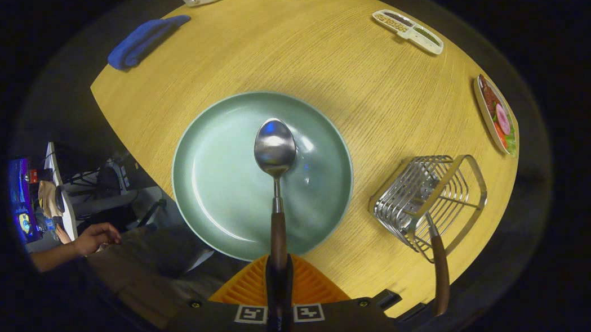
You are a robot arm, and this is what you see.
Input: How far into the scene is the spoon at (275, 153), counting from the camera (cm)?
Output: Approx. 17.3 cm.
Input: How far is it from the spoon at (275, 153) over to the pale green plate at (214, 182) (cm)?
Output: Approx. 8.9 cm.
Input: Can you tell if the point at (228, 180) is more than 50 cm away from the camera?
Output: No.
Input: Give the depth of the pale green plate at (214, 182) relative to the camera. (in cm)
Output: Approx. 20.3 cm.
